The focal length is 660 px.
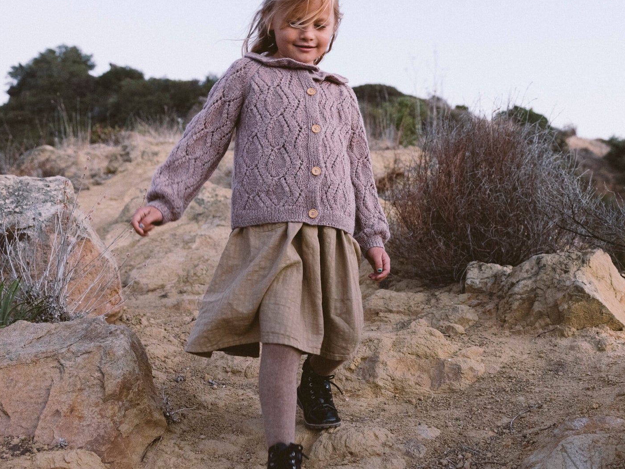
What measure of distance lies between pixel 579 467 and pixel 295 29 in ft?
5.83

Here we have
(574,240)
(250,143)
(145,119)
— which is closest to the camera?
(250,143)

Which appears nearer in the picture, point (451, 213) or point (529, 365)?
point (529, 365)

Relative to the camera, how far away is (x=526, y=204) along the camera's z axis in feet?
13.7

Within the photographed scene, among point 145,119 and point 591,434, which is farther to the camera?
point 145,119

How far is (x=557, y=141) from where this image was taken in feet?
19.6

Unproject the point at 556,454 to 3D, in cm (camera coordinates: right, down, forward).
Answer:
(73, 66, 196)

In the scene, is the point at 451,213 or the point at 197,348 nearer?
the point at 197,348

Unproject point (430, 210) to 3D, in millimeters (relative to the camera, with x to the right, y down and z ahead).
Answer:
(781, -158, 4337)

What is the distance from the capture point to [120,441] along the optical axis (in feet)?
7.55

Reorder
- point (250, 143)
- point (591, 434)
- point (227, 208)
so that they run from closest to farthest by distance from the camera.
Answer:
point (591, 434)
point (250, 143)
point (227, 208)

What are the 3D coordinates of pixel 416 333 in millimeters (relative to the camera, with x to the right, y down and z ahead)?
(522, 499, 3319)

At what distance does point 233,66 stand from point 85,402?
130cm

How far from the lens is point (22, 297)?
3212 mm

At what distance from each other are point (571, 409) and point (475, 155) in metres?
2.21

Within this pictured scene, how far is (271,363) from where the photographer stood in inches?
84.5

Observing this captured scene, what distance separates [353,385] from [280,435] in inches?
39.1

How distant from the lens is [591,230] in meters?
4.00

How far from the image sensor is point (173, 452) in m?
2.43

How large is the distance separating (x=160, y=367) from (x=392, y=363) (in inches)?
42.7

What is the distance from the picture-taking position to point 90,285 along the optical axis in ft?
10.9

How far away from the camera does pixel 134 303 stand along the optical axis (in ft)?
14.9

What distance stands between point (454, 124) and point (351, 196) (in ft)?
8.55
